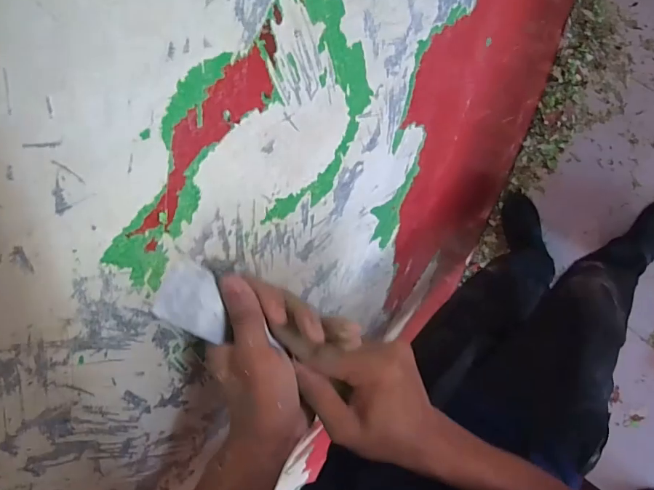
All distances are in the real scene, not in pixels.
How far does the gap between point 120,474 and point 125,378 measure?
0.380 feet

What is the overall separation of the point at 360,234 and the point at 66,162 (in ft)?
1.161

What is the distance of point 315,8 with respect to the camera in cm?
24.6

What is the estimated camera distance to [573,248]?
3.781 feet

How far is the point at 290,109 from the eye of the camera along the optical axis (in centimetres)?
27.8

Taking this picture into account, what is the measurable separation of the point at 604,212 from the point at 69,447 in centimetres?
128.4

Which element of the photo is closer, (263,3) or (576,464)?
(263,3)

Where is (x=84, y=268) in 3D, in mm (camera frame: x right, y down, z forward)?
(-118, 7, 196)

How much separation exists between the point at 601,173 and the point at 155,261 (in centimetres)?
118.8

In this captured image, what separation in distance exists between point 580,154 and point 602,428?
83.9cm

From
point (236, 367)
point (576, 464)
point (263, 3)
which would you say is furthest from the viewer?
point (576, 464)

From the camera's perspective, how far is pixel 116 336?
23.8cm

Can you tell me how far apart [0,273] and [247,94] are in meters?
0.156

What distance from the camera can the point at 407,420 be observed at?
0.278 meters

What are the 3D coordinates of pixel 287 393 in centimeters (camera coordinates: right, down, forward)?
(-2.4, 9.2, 26.6)

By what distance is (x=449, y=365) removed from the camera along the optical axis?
500mm

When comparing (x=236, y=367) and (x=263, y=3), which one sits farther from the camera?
(x=236, y=367)

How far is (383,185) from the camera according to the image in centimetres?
47.0

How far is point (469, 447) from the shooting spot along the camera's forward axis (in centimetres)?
28.8

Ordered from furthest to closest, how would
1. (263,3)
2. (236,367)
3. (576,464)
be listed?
(576,464) → (236,367) → (263,3)

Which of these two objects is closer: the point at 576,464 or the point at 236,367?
the point at 236,367

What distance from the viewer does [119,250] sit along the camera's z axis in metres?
0.213

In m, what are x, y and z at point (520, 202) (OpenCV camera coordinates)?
(0.561, -0.144, 1.222)
